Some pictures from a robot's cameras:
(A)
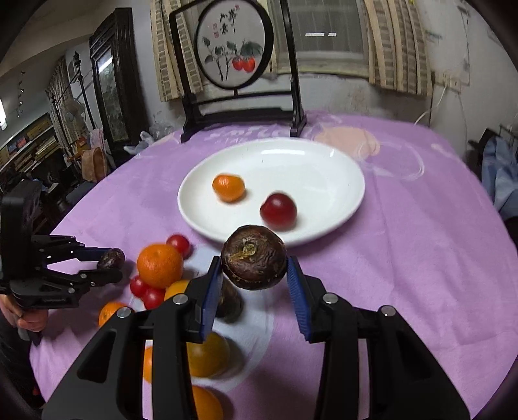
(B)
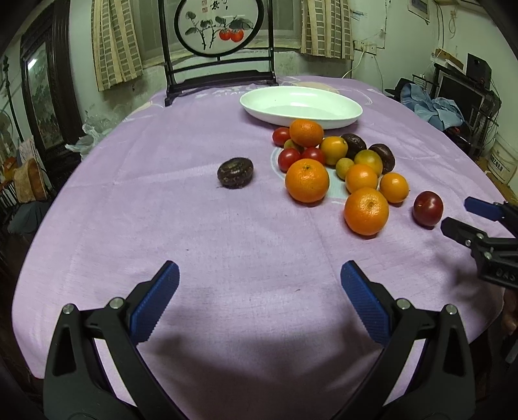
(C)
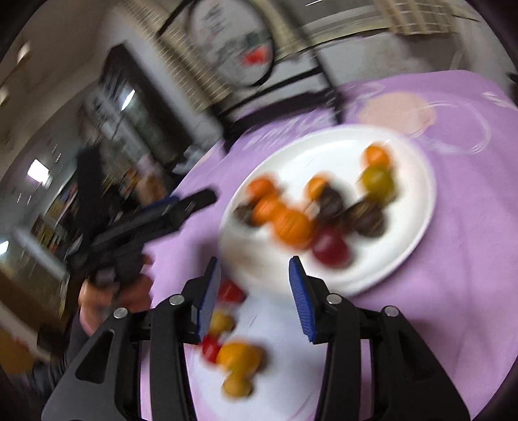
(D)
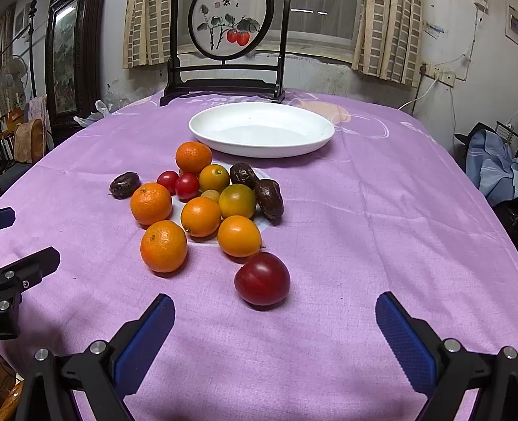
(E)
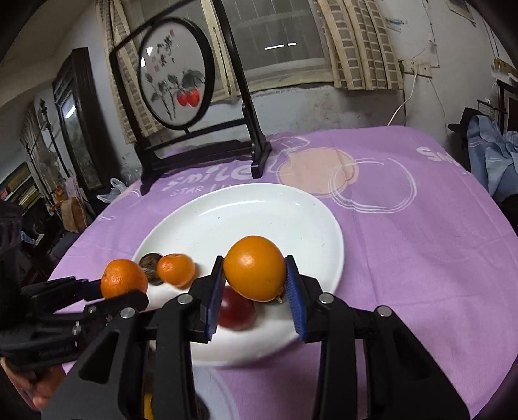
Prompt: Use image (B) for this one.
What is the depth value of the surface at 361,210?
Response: 0.152 m

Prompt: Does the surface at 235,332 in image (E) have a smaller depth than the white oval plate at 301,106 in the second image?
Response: Yes

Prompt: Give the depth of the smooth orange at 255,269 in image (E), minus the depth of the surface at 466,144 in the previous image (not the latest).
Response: -0.753 m

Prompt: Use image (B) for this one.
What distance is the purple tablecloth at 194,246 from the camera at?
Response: 0.165 m

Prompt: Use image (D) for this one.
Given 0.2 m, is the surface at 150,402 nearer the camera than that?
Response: Yes

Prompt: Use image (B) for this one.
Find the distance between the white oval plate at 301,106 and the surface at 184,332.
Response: 0.461 m

